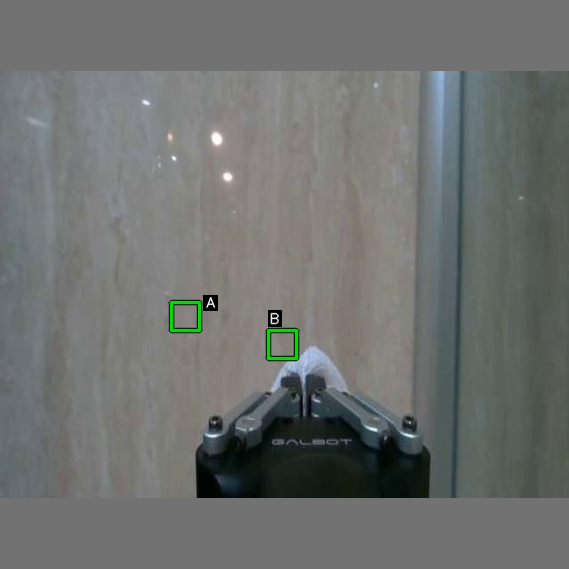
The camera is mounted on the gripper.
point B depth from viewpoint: 33.8cm.
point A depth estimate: 32.7cm.
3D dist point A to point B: 11.4cm.
